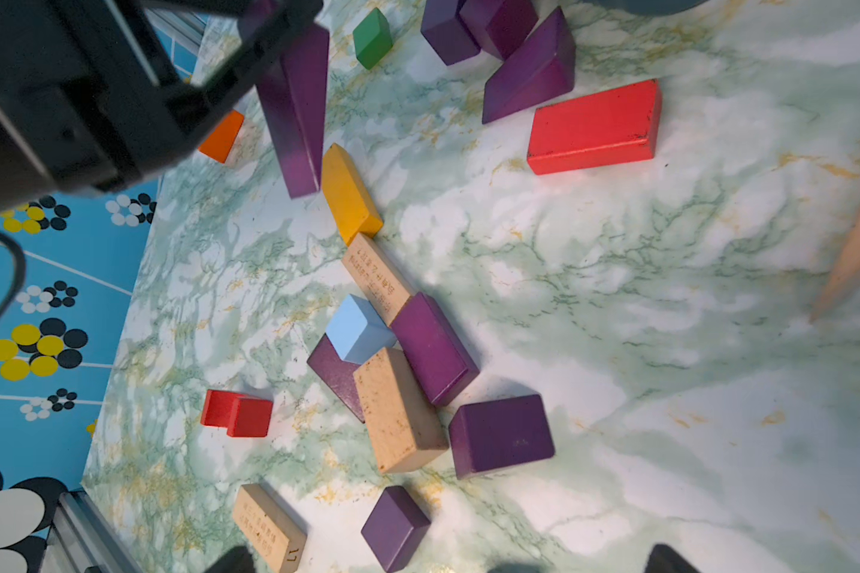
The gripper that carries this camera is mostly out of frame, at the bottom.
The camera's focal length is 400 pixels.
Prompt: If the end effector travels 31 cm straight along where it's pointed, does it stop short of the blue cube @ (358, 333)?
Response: No

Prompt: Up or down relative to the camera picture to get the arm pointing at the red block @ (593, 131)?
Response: Up

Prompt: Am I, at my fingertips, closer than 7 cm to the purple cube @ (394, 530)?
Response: No

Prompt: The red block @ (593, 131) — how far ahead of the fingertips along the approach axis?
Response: Approx. 15.3 cm

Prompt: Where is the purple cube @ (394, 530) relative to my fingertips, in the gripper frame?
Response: Left by 2.5 cm, down by 9.4 cm, forward by 8.8 cm

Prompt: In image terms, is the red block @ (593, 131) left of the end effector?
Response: No

